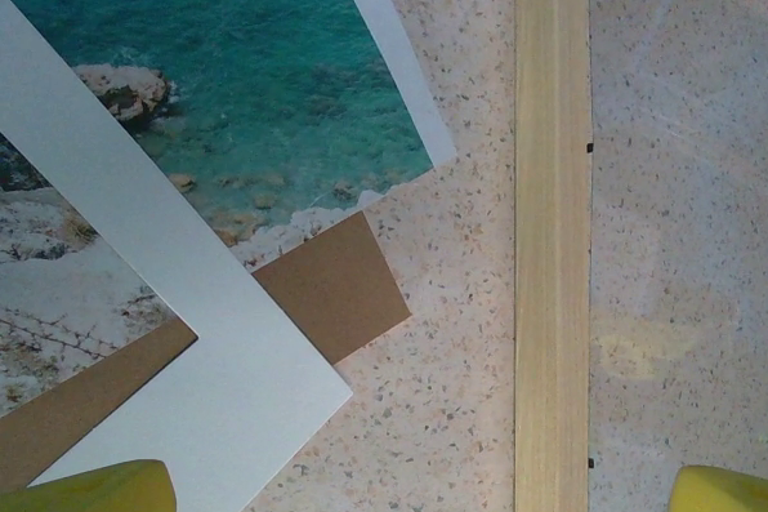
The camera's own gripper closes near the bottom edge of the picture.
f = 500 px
Is the closest approach of the TCP's axis to the plain brown board at (333, 284) within 1 centimeter? no
Would a 20 centimeters advance of the TCP along its approach vector fall short of the plain brown board at (333, 284)? no
